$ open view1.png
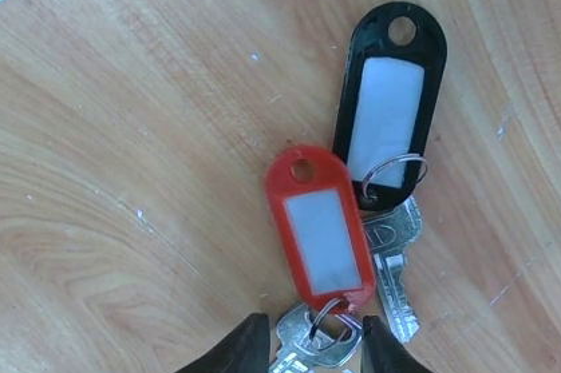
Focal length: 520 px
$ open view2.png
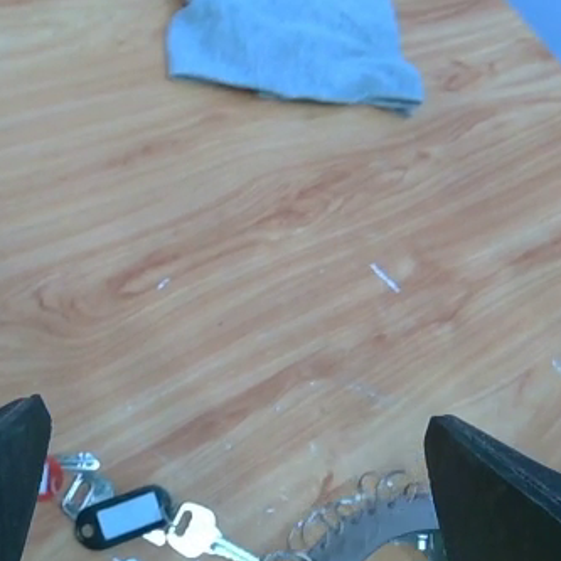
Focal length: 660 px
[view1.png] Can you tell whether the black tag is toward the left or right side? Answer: right
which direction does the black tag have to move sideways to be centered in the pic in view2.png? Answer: right
